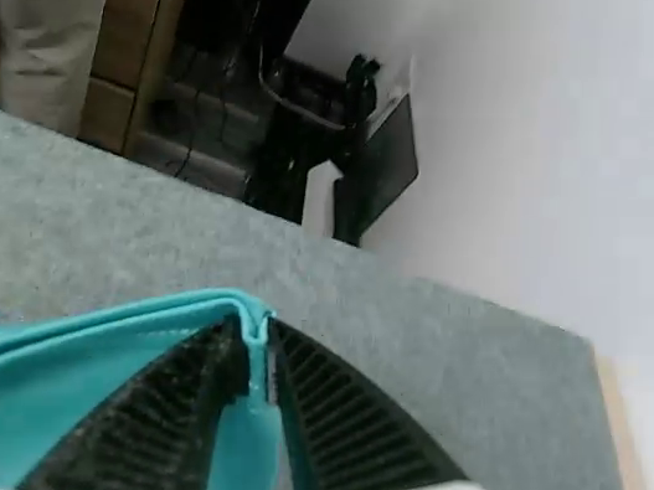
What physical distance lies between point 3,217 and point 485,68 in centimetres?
76.4

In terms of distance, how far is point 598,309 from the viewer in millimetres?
597

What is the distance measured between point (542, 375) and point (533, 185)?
0.298 m

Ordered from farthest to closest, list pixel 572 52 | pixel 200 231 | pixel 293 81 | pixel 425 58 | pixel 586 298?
1. pixel 293 81
2. pixel 425 58
3. pixel 572 52
4. pixel 586 298
5. pixel 200 231

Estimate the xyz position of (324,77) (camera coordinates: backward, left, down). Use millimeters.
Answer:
(-1407, 7, -416)

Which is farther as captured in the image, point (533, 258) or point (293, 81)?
point (293, 81)

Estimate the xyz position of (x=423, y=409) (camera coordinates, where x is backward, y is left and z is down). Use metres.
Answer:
(-0.458, -0.077, 0.132)

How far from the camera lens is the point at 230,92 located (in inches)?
54.24

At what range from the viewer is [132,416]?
9.3 centimetres

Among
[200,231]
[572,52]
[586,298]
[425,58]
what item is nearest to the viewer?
[200,231]

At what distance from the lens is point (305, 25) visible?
132.4cm

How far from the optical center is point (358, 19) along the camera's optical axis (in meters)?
1.290

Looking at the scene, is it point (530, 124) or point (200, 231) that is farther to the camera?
point (530, 124)

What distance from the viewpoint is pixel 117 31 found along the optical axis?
88.2 cm

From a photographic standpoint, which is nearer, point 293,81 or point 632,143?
point 632,143

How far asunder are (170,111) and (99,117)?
0.868ft

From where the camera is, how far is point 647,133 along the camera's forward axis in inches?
23.71

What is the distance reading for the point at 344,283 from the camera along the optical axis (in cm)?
49.1

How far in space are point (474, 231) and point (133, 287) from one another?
0.549 metres

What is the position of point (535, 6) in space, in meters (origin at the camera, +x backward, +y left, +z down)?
(-0.844, -0.301, -0.346)

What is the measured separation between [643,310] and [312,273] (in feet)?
1.049

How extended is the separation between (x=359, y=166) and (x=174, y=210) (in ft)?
2.765

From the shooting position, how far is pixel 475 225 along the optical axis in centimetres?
82.6
